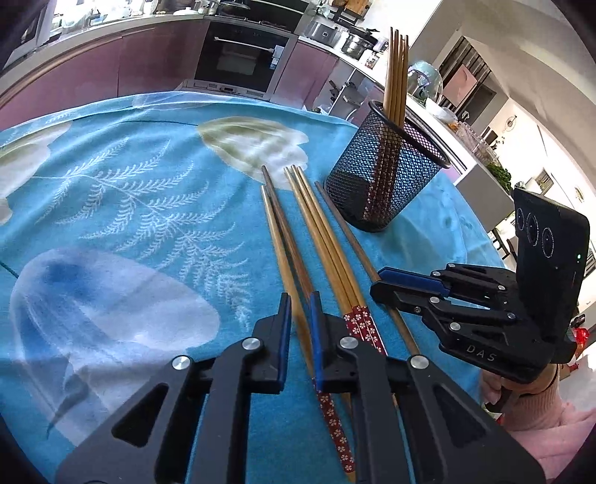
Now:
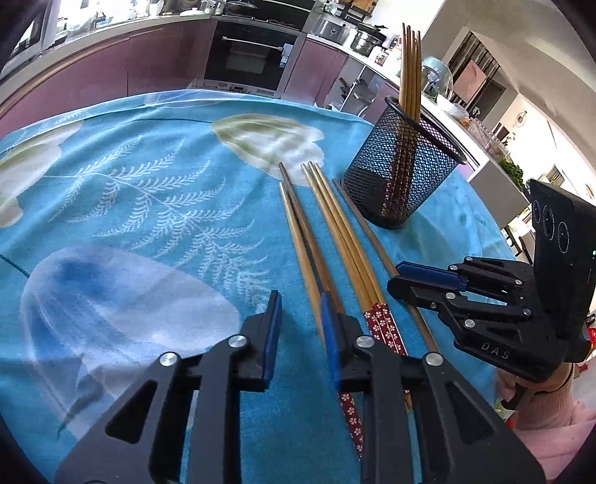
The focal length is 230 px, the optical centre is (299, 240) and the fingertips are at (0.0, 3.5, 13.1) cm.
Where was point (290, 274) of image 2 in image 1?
[270, 276]
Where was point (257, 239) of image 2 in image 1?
[238, 242]
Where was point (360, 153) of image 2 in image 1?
[343, 157]
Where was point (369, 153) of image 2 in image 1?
[352, 156]
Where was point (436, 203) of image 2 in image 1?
[419, 207]
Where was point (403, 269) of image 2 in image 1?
[386, 274]
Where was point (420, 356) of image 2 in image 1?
[404, 359]
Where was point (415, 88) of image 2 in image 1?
[401, 92]
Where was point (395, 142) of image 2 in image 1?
[377, 145]
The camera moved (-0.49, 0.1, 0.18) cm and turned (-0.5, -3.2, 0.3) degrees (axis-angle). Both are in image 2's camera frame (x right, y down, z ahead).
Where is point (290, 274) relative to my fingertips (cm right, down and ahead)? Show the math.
Same point in image 1: (270, 276)
Lens distortion: small
With the camera's turn undone = (270, 276) rotated by (0.5, 3.2, -0.3) degrees = (283, 274)
Shift in x = 283 - 290 = -7 px, too small to triangulate
Depth by eye ~ 14.4 cm
Right of the camera = (x - centre x) * depth / focal length = (290 - 299) * 14.4 / 230 = -0.6 cm
Down from the camera = (y - centre y) * depth / focal length = (274 - 240) * 14.4 / 230 = 2.1 cm
From the fingertips = (right, down, depth) - fingertips = (-0.6, 2.1, 14.4) - (0.0, 3.5, 13.1) = (-0.6, -1.4, 1.3) cm
If I closed now, would that point be between the fingertips? no
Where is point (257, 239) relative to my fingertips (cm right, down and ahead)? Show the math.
Same point in image 1: (238, 242)
Lens distortion: small
With the camera's turn undone = (238, 242) rotated by (0.5, 3.2, -0.3) degrees = (252, 240)
Shift in x = 252 - 257 = -5 px, too small to triangulate
Depth by eye ~ 15.0 cm
Right of the camera = (x - centre x) * depth / focal length = (257 - 299) * 15.0 / 230 = -2.7 cm
Down from the camera = (y - centre y) * depth / focal length = (239 - 240) * 15.0 / 230 = -0.1 cm
From the fingertips = (right, down, depth) - fingertips = (-2.7, -0.1, 15.0) - (0.0, 3.5, 13.1) = (-2.7, -3.6, 1.9) cm
If I closed now, would that point be between the fingertips? no
